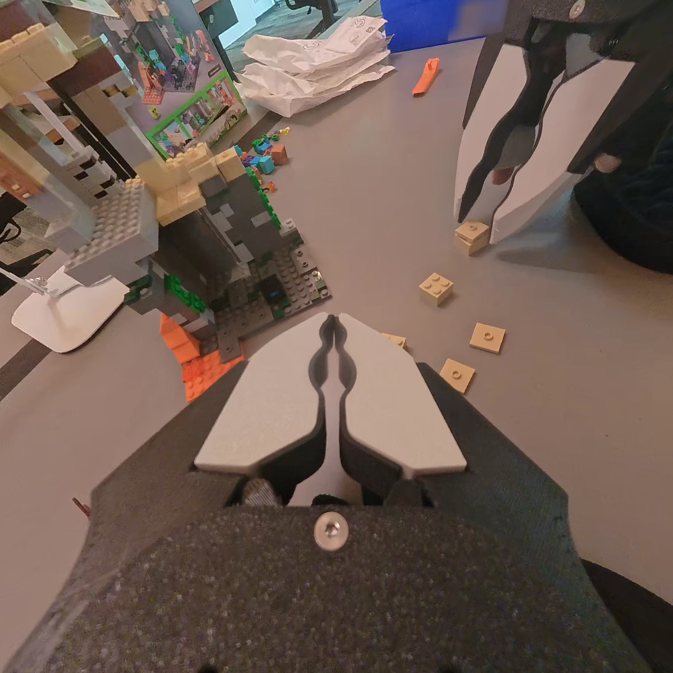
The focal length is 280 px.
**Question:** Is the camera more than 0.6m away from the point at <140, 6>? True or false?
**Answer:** false

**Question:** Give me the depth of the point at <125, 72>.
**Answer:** approx. 0.155m

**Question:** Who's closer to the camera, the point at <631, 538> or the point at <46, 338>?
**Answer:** the point at <631, 538>

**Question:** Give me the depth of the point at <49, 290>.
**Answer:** approx. 0.331m

